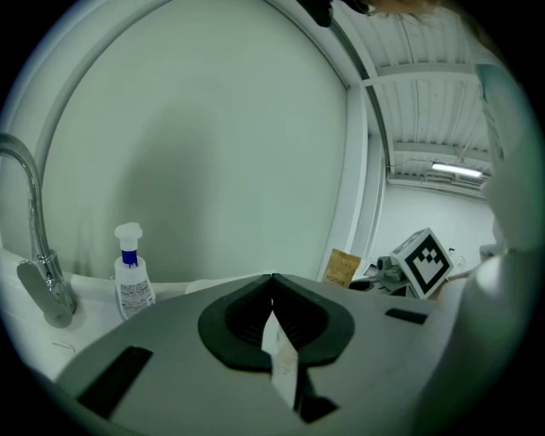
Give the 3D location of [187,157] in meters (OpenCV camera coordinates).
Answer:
(-0.232, -0.161, 0.297)

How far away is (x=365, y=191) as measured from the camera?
1.541 metres

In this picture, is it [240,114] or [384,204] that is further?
[384,204]

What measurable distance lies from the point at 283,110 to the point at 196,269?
2.333 feet

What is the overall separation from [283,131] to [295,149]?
10.1 centimetres

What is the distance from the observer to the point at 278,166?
1.669ft

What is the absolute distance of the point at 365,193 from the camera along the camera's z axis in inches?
60.69

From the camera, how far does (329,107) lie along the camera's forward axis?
71.2 centimetres

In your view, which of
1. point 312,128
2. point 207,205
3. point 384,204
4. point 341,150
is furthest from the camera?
point 384,204

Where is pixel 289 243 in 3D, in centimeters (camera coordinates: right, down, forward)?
(8.6, 13.8, 64.8)

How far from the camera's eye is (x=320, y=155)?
70.3 cm

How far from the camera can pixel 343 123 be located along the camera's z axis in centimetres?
88.5

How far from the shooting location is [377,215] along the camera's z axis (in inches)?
77.69

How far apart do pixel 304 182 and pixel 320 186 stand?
174 mm

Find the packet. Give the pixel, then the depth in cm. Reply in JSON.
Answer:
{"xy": [341, 266], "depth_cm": 18.2}

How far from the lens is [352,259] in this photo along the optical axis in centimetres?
17.9

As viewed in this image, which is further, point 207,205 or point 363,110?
point 363,110

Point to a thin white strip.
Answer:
(279, 358)

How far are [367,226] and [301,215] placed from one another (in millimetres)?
1395
